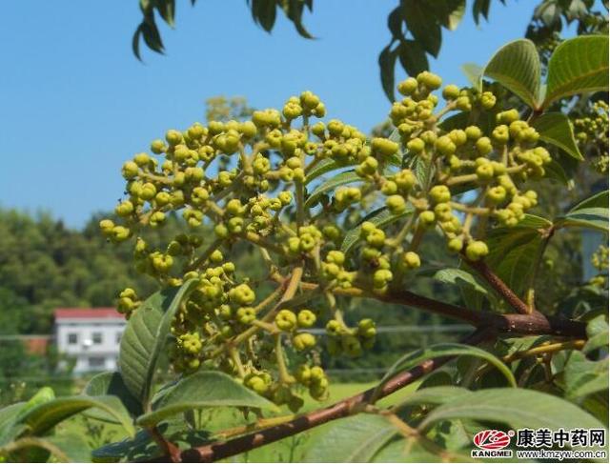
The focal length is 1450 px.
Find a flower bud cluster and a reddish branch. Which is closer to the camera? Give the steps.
Flower bud cluster: at (317, 232), depth: about 36.9 cm
Reddish branch: at (499, 287), depth: about 41.2 cm
Comparison: 36.9 < 41.2
Answer: flower bud cluster
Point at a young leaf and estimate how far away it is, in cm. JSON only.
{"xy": [514, 411], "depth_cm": 32.9}
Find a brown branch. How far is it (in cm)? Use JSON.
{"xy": [475, 316], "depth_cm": 39.6}
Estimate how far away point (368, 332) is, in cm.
36.7
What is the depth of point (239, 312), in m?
0.366
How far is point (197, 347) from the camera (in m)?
0.370
